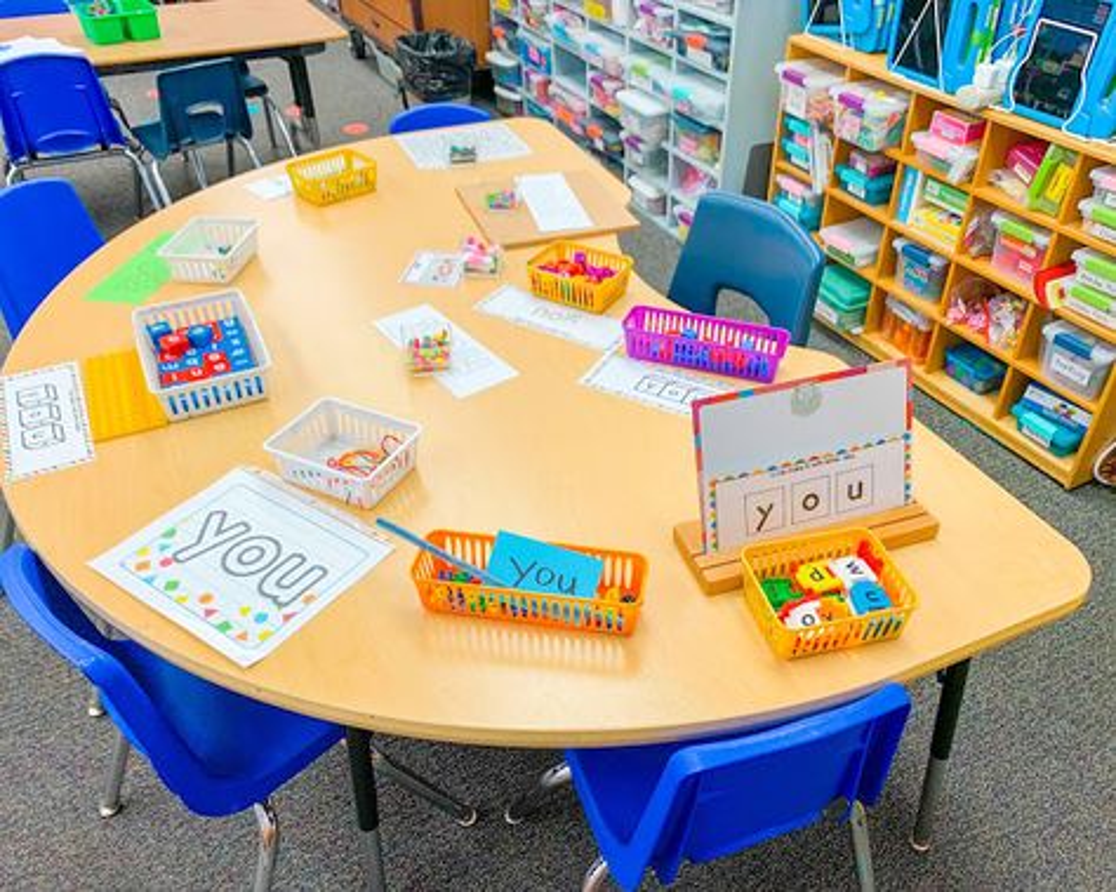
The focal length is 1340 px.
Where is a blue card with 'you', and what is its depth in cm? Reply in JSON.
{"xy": [545, 568], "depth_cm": 150.7}
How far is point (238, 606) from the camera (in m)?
1.505
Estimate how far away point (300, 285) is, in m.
2.110
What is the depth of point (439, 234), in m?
2.277
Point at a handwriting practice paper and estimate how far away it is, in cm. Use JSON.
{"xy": [243, 563], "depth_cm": 155.3}
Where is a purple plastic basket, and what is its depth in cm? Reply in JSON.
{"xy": [705, 342], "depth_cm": 186.5}
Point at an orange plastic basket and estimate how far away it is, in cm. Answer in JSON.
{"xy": [530, 603], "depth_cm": 147.4}
